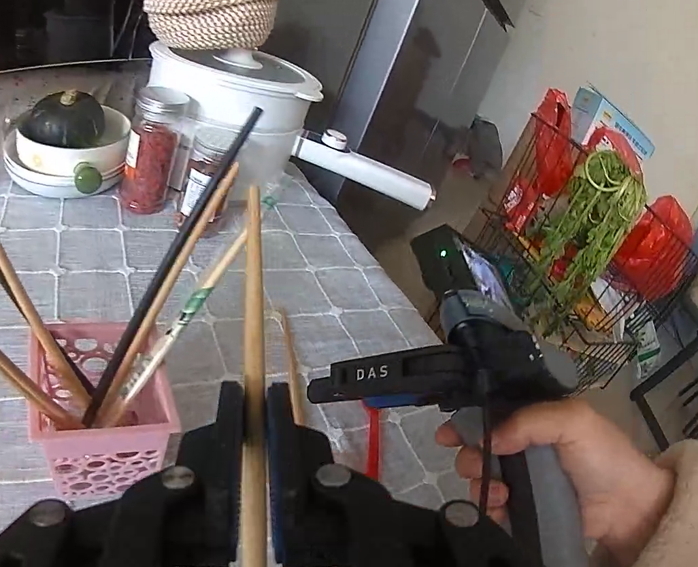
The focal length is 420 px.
Compare point <281, 427> with point <510, 101>: which one is closer to the camera?

The closer one is point <281, 427>.

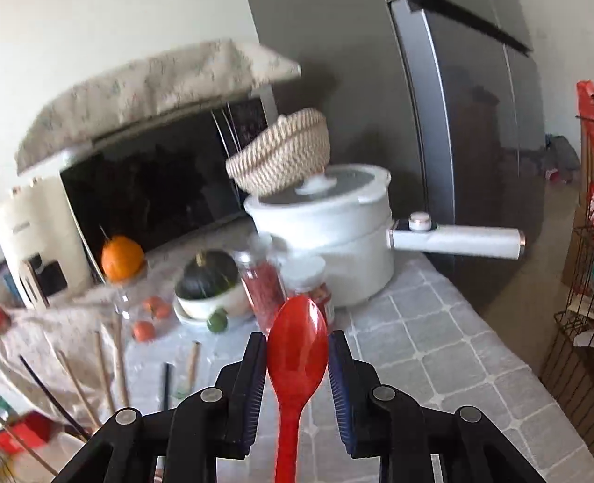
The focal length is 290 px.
Compare point <498, 333> with point <219, 107>: which one is closer to the camera?

The closer one is point <219, 107>.

